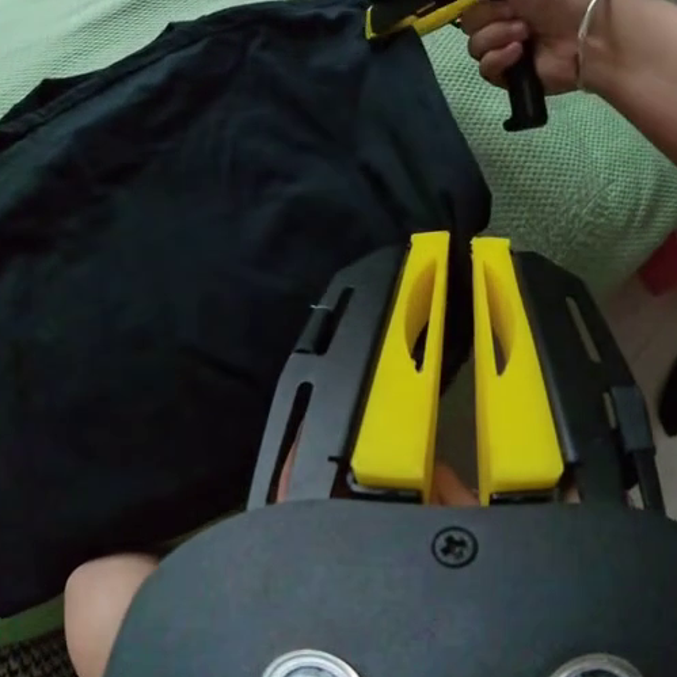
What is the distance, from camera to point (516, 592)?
45 millimetres

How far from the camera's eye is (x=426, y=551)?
0.174 ft

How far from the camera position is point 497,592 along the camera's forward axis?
0.152 feet

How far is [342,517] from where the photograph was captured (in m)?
0.060

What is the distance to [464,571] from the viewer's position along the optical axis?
0.162 feet

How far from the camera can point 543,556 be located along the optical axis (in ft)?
0.154

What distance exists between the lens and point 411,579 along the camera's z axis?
51 millimetres
